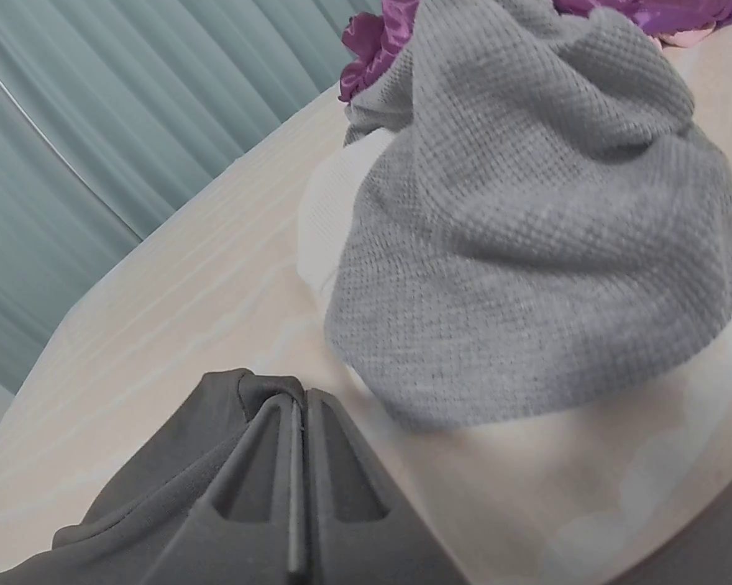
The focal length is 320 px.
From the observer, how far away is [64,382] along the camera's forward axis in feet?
1.23

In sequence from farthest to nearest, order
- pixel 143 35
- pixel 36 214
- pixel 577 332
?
pixel 36 214
pixel 143 35
pixel 577 332

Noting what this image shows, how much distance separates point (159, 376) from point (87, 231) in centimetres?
134.8

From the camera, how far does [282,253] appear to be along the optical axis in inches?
10.29

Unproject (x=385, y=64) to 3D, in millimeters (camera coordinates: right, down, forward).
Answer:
(21, -159, 195)

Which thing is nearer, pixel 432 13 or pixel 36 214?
pixel 432 13

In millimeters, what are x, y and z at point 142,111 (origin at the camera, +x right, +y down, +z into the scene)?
(-842, -679, 903)

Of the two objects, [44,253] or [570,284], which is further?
[44,253]

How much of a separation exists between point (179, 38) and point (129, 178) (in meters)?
0.60

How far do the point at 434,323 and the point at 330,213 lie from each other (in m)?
0.11

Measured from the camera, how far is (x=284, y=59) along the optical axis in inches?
40.07

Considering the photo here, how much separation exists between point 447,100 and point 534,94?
0.03 m

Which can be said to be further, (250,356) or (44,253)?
(44,253)

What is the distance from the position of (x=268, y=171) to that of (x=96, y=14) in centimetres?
113.8

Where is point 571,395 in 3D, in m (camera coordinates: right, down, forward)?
(0.058, 0.030, 0.085)

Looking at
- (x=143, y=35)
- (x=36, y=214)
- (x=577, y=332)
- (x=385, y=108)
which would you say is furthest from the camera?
(x=36, y=214)

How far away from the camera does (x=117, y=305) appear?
49.6cm

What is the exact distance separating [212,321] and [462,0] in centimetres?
26.7

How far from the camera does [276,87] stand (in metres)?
1.06

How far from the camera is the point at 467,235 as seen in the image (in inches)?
3.82

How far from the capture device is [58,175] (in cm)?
88.0

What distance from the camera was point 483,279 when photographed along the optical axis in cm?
10.3

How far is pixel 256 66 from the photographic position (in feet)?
3.25
